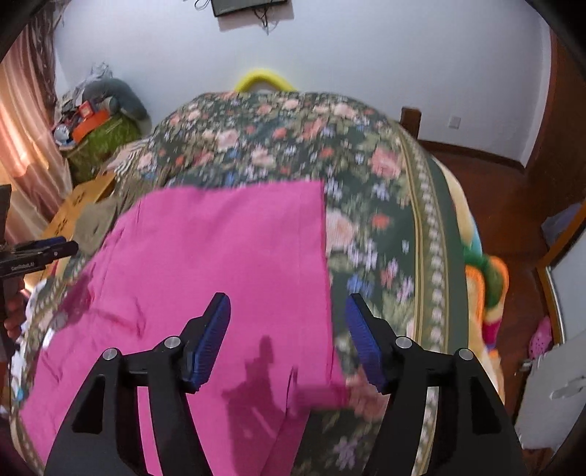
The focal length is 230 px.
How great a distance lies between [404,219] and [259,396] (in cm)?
22.6

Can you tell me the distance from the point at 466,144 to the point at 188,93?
6.511 feet

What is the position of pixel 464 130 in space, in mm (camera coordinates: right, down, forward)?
(1263, -794, 1075)

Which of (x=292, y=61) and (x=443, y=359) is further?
(x=292, y=61)

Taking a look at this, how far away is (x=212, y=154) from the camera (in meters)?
0.459

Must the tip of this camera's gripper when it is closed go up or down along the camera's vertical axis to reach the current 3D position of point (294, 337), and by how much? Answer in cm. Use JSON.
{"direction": "down", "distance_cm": 3.7}

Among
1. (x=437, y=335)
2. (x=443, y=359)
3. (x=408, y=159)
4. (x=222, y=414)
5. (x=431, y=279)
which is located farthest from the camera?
(x=408, y=159)

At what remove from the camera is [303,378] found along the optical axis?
0.146 m

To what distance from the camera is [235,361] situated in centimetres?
15.8

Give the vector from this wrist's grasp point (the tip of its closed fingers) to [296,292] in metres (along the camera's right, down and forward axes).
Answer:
(0.007, 0.006, 0.062)

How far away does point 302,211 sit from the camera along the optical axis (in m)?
0.230

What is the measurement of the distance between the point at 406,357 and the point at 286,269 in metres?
0.148

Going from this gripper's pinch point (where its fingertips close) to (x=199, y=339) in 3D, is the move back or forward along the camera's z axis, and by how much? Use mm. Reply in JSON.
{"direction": "back", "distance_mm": 54}

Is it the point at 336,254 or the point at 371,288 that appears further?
the point at 336,254

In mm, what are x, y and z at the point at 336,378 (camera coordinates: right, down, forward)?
(39, 104, 149)

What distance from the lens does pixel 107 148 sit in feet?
3.431

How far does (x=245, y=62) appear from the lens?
0.979 m

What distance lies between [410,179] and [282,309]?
0.236m

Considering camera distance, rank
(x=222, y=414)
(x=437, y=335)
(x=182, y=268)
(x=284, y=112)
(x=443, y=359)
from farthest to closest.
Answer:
1. (x=284, y=112)
2. (x=182, y=268)
3. (x=437, y=335)
4. (x=222, y=414)
5. (x=443, y=359)

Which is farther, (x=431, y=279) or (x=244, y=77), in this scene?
(x=244, y=77)

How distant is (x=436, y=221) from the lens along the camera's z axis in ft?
0.731

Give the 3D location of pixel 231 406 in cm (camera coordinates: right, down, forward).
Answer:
(-4.2, 12.5, 13.7)

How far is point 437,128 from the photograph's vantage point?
1136 millimetres

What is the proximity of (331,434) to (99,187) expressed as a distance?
0.917 meters

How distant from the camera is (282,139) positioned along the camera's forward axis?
0.398 meters

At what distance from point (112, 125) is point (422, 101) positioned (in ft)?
6.678

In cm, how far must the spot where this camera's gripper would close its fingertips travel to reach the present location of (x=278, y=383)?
7.0
